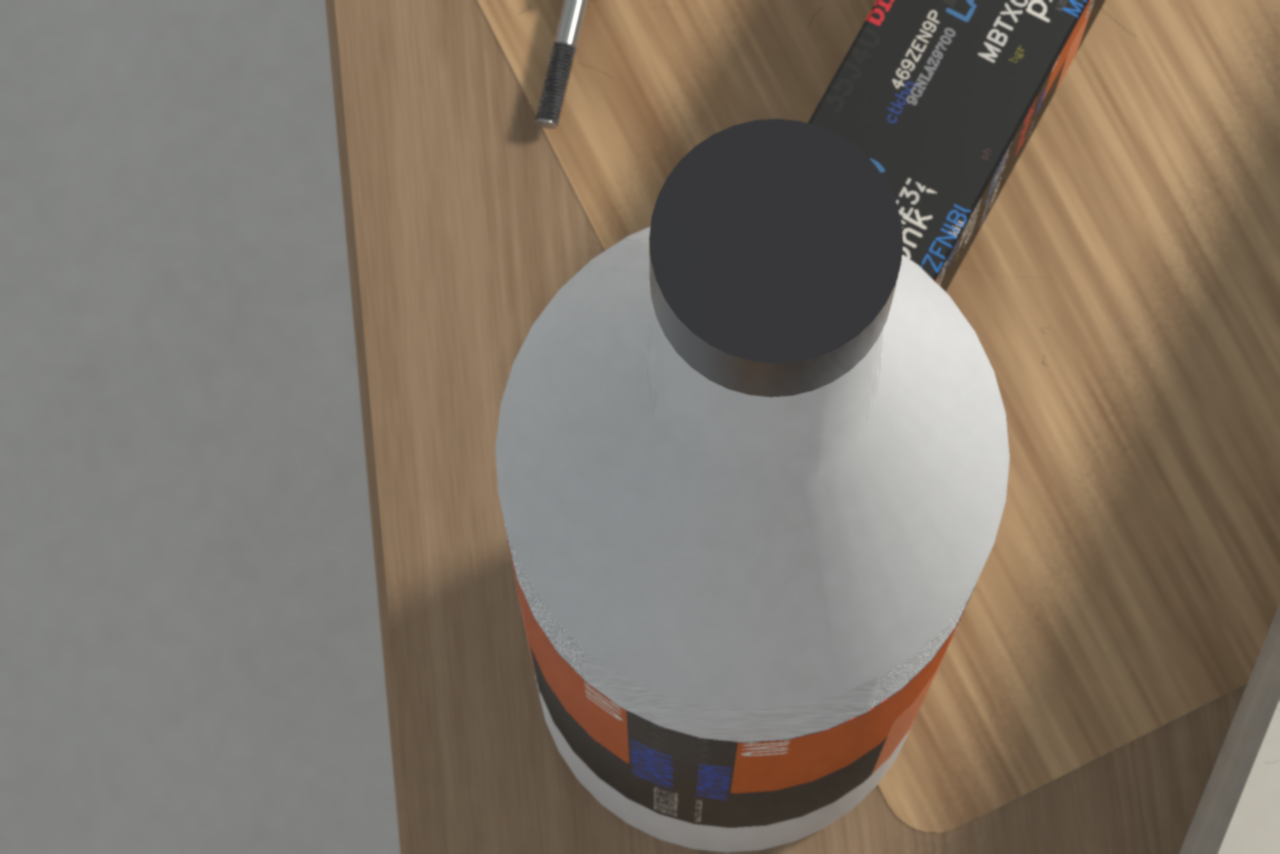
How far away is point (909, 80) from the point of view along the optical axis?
712 millimetres

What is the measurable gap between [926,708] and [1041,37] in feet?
0.434

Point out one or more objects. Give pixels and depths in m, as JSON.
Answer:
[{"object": "bolt", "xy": [561, 63], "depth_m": 0.755}]

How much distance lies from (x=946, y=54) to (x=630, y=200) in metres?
0.078

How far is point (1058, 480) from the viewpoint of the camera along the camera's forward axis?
74.3 cm

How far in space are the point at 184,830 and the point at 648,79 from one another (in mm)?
884

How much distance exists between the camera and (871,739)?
624 mm

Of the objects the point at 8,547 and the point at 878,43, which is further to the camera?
the point at 8,547

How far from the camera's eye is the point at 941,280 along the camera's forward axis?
0.720 m

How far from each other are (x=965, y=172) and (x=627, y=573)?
203 mm

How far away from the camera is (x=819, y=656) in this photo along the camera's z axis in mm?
536

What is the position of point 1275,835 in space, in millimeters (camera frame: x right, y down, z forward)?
(111, 71, 652)

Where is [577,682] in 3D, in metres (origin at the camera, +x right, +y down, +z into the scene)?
(-0.010, 0.040, 0.593)

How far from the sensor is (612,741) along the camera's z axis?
2.056 ft

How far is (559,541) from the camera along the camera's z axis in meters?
0.537

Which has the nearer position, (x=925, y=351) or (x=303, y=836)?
(x=925, y=351)

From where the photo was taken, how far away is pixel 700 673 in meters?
0.539
